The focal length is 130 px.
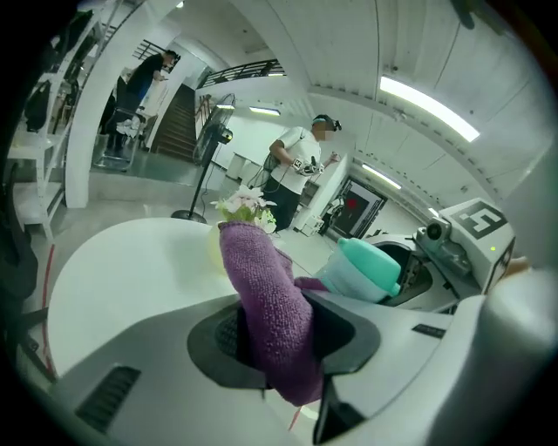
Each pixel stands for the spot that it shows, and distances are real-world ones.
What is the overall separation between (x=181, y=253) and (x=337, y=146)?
3.725 metres

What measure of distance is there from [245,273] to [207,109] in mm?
6107

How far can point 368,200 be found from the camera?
4.639 metres

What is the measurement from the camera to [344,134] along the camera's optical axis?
9.159 feet

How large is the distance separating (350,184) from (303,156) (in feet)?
15.123

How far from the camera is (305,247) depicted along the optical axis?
9.269 ft

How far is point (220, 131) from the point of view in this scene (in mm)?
1052

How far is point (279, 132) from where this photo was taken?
352.2 cm

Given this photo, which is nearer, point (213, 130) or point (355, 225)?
point (213, 130)

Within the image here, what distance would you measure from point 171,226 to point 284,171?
116.0 centimetres

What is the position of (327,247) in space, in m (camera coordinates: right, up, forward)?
(1.319, -0.680, 3.620)

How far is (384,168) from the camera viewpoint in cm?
300.0

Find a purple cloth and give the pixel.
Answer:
(266, 305)

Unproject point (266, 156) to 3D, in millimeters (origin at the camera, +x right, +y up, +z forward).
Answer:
(-449, 2065, 3737)

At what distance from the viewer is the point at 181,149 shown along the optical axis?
2813 millimetres

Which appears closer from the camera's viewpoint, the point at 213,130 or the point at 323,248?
the point at 213,130

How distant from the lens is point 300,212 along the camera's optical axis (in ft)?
10.596

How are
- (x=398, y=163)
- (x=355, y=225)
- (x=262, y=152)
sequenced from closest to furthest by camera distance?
(x=398, y=163) → (x=262, y=152) → (x=355, y=225)
